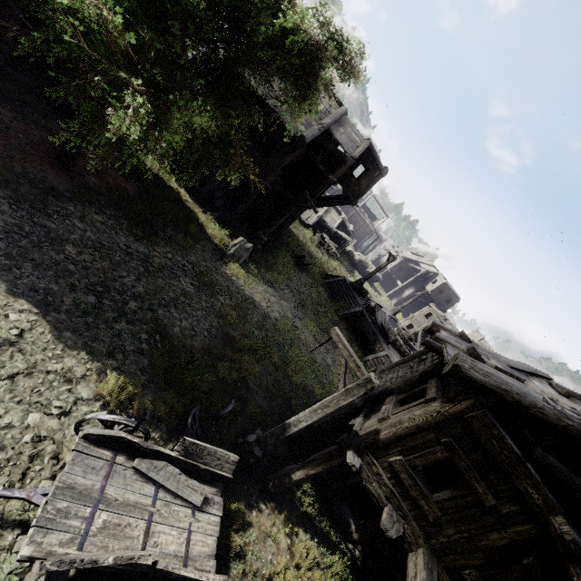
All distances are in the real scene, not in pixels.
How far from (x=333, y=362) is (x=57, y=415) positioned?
48.6 feet

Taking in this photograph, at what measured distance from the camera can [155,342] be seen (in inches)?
320

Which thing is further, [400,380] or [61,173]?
[61,173]

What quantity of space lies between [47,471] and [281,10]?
370 inches

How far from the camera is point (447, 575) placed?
20.1 feet

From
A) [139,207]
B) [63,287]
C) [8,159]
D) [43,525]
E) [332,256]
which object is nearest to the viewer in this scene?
[43,525]

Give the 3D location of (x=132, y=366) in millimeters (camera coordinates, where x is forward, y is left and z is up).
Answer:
(7090, 3866, -1850)

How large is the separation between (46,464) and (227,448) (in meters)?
3.74

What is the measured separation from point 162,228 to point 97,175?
9.66 ft

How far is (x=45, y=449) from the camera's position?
483cm

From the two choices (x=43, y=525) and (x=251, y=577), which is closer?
(x=43, y=525)

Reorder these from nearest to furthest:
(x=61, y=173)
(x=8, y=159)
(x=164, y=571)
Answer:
1. (x=164, y=571)
2. (x=8, y=159)
3. (x=61, y=173)

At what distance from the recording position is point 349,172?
19.8 m

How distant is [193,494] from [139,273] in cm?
673

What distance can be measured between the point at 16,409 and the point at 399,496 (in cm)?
770

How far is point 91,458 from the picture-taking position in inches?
177

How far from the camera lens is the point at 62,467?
484cm

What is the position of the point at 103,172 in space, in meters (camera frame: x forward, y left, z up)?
(11.74, 7.58, 4.75)

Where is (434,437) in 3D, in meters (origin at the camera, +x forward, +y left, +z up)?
(6.13, -3.04, -3.10)

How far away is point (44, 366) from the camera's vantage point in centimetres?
564

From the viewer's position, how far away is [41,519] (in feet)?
12.0

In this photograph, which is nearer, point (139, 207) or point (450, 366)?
point (450, 366)

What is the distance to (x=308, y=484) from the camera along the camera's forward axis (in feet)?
30.3
